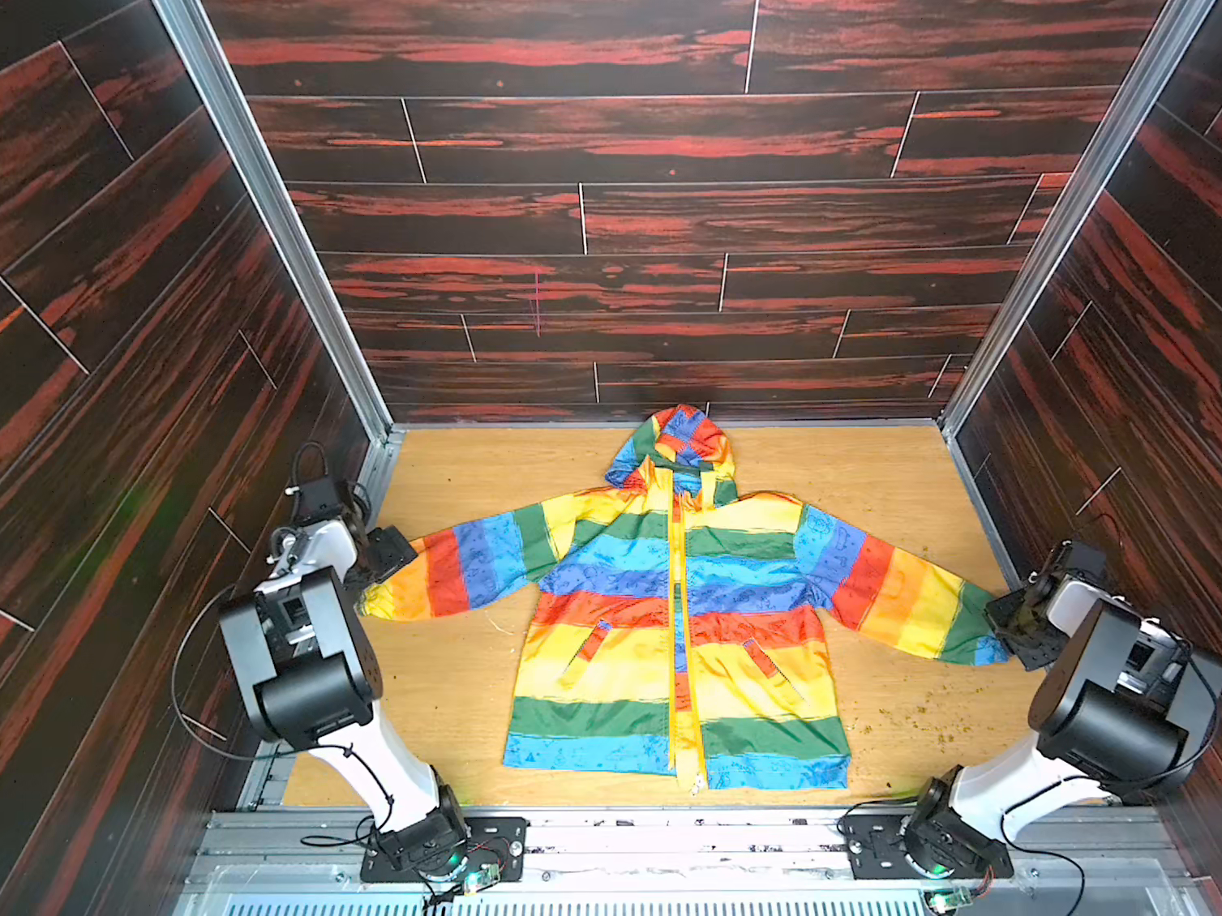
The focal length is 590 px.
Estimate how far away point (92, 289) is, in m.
0.61
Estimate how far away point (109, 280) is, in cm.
62.8
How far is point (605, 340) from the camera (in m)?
1.07
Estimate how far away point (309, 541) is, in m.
0.62
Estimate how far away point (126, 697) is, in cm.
65.0
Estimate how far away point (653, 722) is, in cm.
84.8
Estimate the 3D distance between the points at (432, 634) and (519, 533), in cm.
22.2
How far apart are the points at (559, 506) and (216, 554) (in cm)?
52.0
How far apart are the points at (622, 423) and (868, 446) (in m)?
0.51
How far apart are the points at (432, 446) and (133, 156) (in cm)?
64.0
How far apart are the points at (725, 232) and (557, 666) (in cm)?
71.6
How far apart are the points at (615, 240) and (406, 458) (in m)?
0.59
